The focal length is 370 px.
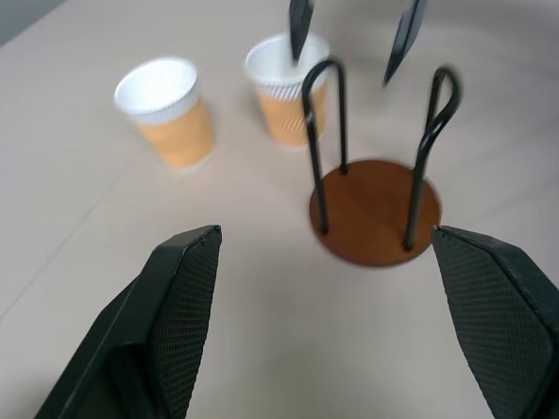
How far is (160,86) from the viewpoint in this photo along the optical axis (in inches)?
14.18

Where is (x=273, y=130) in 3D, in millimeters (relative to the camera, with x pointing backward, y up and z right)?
(-361, 76, -6)

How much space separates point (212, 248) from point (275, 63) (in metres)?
0.292

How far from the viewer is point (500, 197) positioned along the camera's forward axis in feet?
0.962

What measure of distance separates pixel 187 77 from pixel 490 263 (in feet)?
1.058

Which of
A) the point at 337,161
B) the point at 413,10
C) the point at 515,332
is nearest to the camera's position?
the point at 515,332

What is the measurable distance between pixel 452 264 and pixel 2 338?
0.358 m

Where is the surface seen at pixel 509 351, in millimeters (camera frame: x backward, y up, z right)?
(-68, -27, 43)

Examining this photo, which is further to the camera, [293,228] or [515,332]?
[293,228]

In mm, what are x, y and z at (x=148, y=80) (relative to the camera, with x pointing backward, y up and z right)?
(-356, 123, -125)

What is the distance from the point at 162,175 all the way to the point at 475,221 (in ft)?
0.954

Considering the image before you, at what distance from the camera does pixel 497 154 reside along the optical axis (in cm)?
31.7

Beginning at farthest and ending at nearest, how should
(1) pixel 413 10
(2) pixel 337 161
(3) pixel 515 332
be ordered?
1. (2) pixel 337 161
2. (1) pixel 413 10
3. (3) pixel 515 332

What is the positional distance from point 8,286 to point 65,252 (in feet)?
0.185

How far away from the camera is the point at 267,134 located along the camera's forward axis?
1.269 ft

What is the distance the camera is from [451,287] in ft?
0.306

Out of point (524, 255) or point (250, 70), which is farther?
point (250, 70)

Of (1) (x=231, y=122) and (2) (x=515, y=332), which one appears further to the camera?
(1) (x=231, y=122)

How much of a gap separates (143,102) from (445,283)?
33.3 centimetres

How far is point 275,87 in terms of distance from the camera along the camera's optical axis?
305mm

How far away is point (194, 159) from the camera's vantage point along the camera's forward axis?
1.224ft

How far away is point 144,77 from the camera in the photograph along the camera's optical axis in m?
0.353

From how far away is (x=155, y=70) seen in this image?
35.4 cm
